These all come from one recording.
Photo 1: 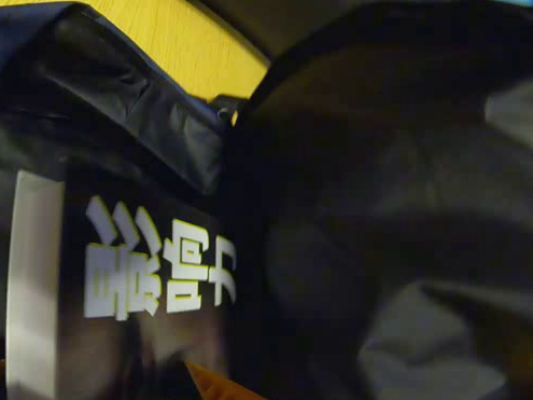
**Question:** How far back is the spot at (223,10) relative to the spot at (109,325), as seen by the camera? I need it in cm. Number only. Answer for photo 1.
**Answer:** 27.1

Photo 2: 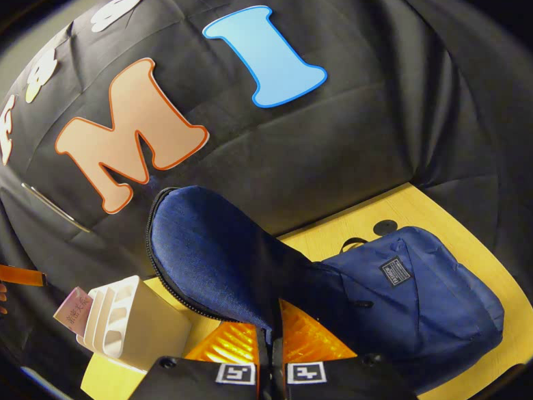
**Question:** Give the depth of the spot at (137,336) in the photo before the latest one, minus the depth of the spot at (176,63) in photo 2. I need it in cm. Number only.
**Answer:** -21.3

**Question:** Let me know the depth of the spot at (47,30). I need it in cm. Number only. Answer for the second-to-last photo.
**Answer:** 10.8

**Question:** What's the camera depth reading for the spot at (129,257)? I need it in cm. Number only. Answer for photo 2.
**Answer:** 56.2

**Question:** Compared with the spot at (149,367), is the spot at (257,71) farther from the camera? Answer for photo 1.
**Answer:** Yes.

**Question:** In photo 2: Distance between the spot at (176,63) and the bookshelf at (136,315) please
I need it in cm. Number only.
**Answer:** 52.6

